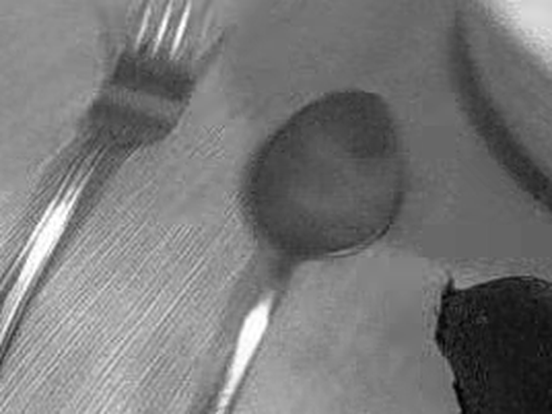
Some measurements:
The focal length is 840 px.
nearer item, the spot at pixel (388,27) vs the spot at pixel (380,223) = The spot at pixel (380,223).
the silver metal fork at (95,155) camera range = 9.1 inches.
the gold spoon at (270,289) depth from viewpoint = 8.3 inches.
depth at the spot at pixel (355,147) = 9.1 inches.
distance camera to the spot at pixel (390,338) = 8.1 inches.
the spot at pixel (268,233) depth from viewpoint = 8.7 inches.
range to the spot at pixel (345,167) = 8.8 inches.
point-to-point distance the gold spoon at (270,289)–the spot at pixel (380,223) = 1.4 inches.
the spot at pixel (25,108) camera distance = 9.5 inches.
